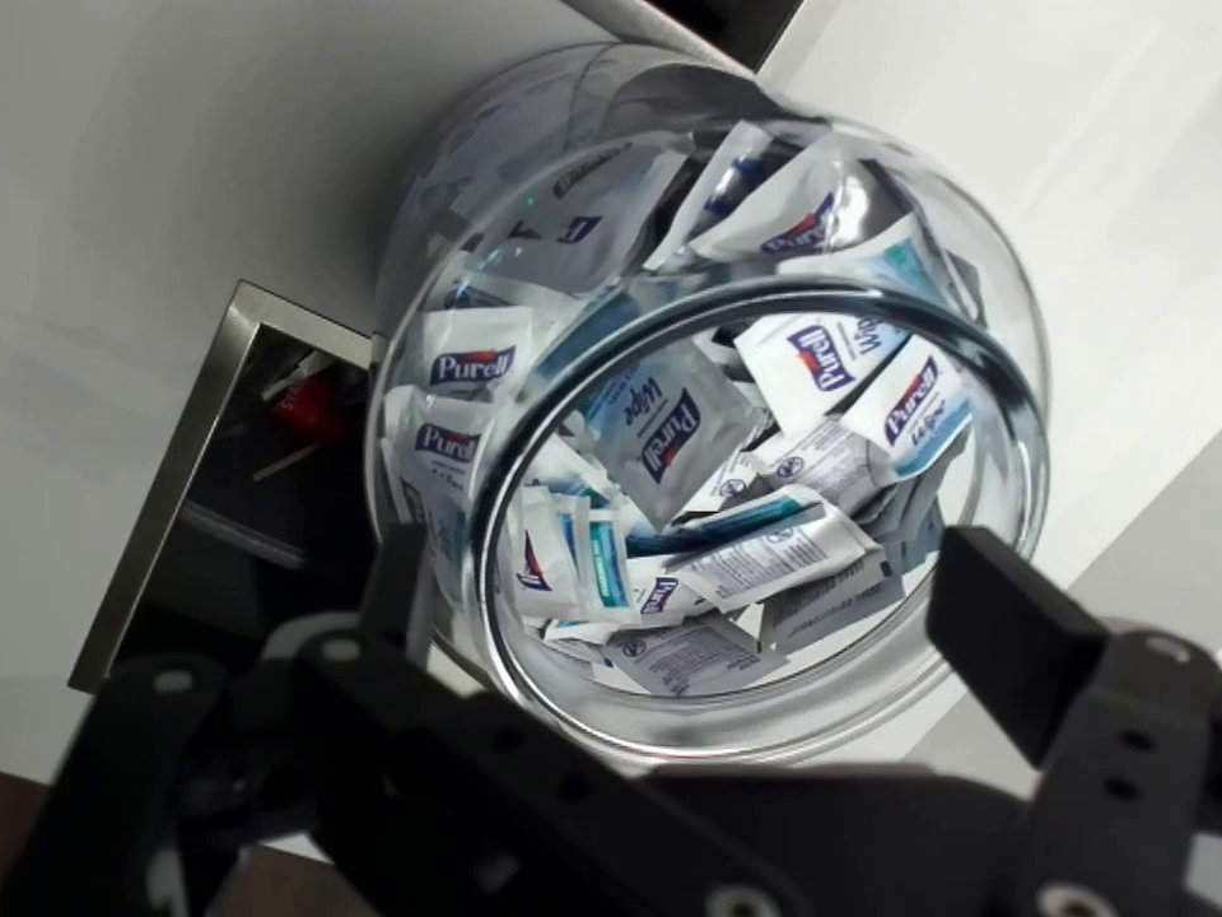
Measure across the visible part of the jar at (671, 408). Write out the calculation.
Actual size ≈ 18.6 cm
Opposite edges: (376, 386), (1043, 436)
Size in the image = √((1043 − 376)² + (436 − 386)²) = 669 px
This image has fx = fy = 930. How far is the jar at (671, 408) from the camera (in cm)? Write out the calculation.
Depth = focal length × actual size ÷ size in the image = 930 × 18.6 ÷ 669 = 25.9 cm
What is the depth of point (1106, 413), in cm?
53.5
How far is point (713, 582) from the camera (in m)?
0.345
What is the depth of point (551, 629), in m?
0.350
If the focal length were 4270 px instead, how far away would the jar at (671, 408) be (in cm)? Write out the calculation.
Depth = focal length × actual size ÷ size in the image = 4270 × 18.6 ÷ 669 = 118.7 cm
